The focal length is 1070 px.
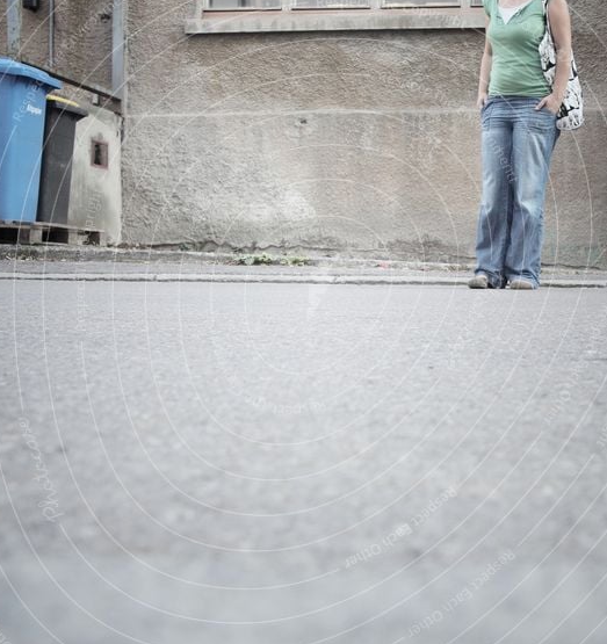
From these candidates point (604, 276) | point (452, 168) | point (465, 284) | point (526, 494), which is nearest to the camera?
point (526, 494)

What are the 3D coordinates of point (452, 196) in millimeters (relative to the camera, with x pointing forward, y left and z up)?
(7615, -1063, 897)

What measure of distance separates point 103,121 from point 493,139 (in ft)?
13.4

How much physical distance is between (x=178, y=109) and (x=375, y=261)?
217 centimetres

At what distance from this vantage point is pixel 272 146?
7.79 metres

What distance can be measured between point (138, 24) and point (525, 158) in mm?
4608

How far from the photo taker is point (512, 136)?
4.34 meters

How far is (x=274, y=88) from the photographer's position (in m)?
7.74

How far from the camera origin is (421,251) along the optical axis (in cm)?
754

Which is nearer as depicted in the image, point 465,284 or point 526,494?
point 526,494

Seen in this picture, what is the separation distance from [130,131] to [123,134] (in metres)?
0.06

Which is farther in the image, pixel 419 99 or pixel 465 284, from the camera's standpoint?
pixel 419 99

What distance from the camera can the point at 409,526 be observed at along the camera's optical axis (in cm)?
69

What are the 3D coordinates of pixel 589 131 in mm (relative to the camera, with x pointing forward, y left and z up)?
(7578, -2037, 1358)

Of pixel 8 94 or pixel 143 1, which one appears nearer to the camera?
pixel 8 94

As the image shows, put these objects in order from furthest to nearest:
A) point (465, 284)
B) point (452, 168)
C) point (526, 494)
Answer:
point (452, 168)
point (465, 284)
point (526, 494)

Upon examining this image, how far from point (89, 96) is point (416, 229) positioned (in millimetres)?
2575

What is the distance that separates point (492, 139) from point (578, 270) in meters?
3.19

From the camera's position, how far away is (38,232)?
6.63 metres

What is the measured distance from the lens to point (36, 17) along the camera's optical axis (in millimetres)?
7895

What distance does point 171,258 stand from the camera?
267 inches

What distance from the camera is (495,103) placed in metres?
4.35

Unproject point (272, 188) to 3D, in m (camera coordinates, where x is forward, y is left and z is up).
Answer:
(7.77, 0.23, 0.97)
